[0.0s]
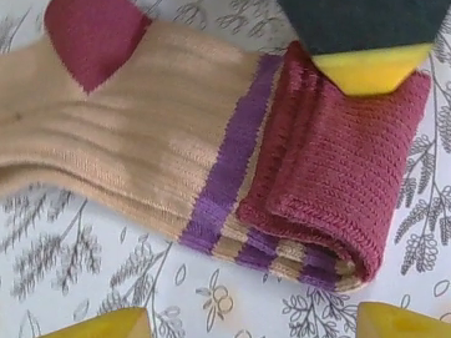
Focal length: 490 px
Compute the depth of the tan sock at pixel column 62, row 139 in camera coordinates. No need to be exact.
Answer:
about 0.18 metres
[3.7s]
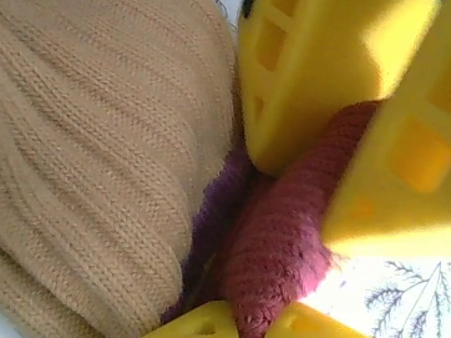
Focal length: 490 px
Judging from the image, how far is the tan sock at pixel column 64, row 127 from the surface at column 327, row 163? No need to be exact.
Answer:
about 0.05 metres
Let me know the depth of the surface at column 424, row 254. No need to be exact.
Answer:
about 0.09 metres
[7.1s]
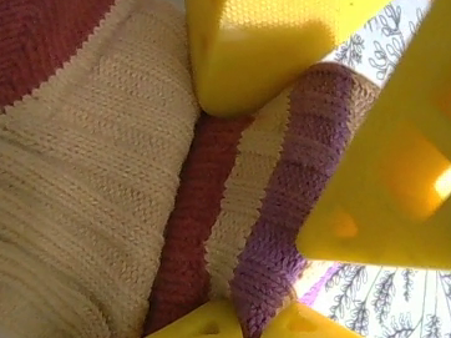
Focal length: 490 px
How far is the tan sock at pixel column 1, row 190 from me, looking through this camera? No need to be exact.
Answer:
about 0.08 metres
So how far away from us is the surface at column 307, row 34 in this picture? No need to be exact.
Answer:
about 0.10 metres
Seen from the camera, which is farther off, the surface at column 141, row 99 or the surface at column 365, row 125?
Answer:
the surface at column 141, row 99
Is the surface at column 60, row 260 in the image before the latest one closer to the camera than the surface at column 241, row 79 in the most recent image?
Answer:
yes
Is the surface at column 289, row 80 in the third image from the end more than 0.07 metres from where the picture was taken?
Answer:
yes
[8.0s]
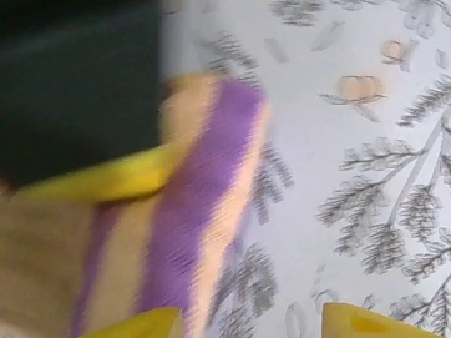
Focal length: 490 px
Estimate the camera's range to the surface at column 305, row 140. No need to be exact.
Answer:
about 0.16 metres
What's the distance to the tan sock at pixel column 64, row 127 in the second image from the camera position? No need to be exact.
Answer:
about 0.09 metres
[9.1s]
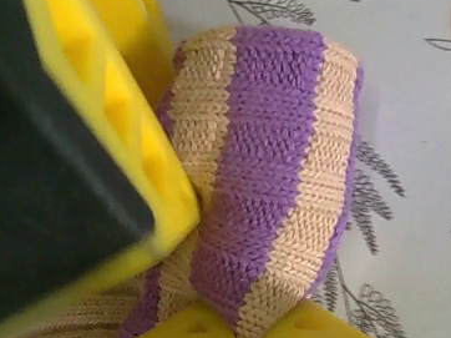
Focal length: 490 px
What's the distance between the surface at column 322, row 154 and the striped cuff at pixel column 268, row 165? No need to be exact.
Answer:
about 0.01 metres
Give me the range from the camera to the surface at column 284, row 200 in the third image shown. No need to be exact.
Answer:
about 0.09 metres
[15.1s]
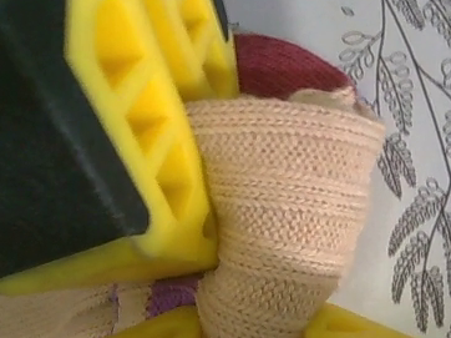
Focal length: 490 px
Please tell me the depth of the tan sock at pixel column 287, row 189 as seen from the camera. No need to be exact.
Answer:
about 0.07 metres
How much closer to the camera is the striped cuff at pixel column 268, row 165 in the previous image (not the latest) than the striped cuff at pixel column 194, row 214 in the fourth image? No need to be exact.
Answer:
0.04 metres
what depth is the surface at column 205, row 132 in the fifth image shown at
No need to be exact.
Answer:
about 0.08 metres
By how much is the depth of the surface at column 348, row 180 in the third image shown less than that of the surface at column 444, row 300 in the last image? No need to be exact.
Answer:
0.03 metres
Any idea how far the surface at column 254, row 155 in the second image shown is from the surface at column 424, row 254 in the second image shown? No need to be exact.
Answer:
about 0.04 metres
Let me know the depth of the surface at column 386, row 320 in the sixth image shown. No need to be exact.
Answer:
about 0.10 metres
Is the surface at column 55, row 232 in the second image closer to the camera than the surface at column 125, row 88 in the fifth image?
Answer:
no
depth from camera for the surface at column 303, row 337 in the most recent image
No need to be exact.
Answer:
about 0.08 metres
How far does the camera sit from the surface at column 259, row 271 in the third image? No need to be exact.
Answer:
about 0.08 metres
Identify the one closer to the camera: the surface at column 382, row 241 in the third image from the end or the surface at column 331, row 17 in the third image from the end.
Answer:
the surface at column 382, row 241 in the third image from the end
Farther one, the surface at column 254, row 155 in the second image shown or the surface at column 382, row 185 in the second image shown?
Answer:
the surface at column 254, row 155 in the second image shown
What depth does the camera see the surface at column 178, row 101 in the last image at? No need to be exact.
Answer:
about 0.07 metres
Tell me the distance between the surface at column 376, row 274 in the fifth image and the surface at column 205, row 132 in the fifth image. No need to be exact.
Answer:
about 0.05 metres
